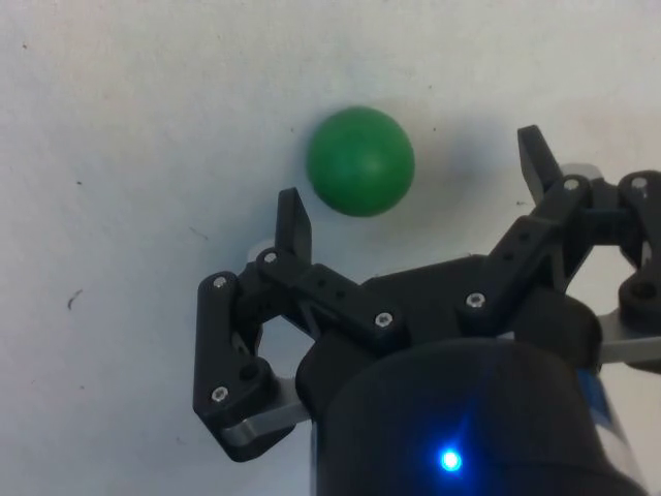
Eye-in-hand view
which is deeper the surface at x=38, y=249 or the ball located at x=362, y=161
A: the surface at x=38, y=249
B: the ball located at x=362, y=161
A
What is the distance between the camera and the surface at x=282, y=28?
A: 71.4 cm
B: 23.9 cm
C: 41.3 cm
B
How much farther into the scene does the surface at x=21, y=254 lie than the surface at x=399, y=174?
A: 10.8 cm
B: 5.8 cm
B
If I drew a straight line from the ball located at x=362, y=161 to the surface at x=117, y=163, how long would it be?
A: 6.4 cm
B: 11.0 cm
B
Compared to the surface at x=115, y=181, how much farther from the lens is the surface at x=179, y=333?
A: 6.2 cm
B: 8.9 cm
A
what depth is the surface at x=117, y=163 at
A: 13.3 cm
B: 9.3 cm
C: 19.0 cm
D: 27.2 cm
D
Quick check: how far is the surface at x=21, y=254 from the surface at x=38, y=249?
0.9 cm
